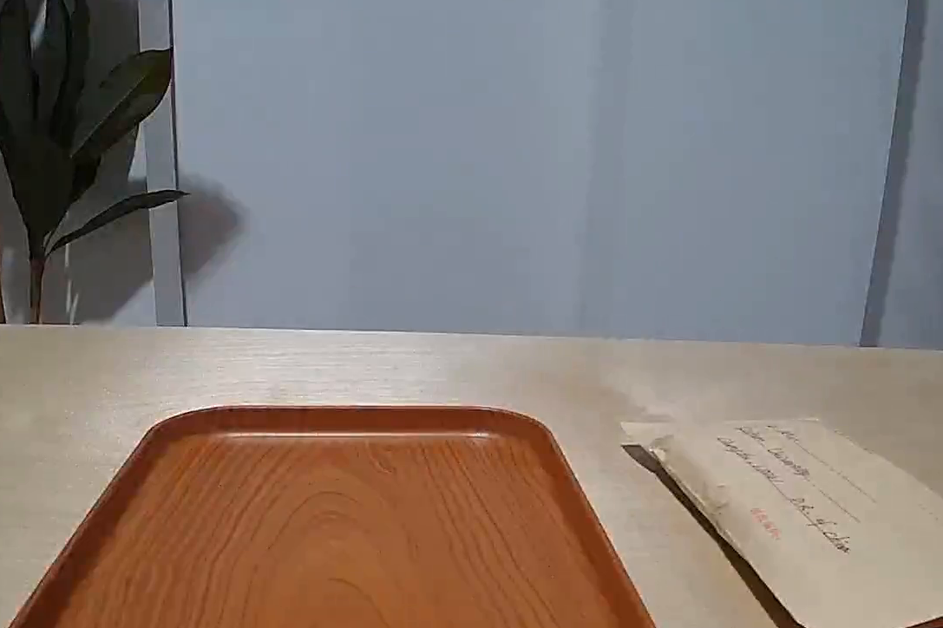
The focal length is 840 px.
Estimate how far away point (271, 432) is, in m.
0.373
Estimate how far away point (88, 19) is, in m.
1.278
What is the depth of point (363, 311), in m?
1.680
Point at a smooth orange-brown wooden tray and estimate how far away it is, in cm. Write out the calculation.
Location: (399, 616)
Opposite edges: (13, 621), (641, 603)
Apparent span = sqrt((641 - 13)^2 + (621 - 603)^2) = 628 px
True span ≈ 17.3 cm
Distance = focal length * true span / apparent span = 840 * 17.3 / 628 = 23.1 cm
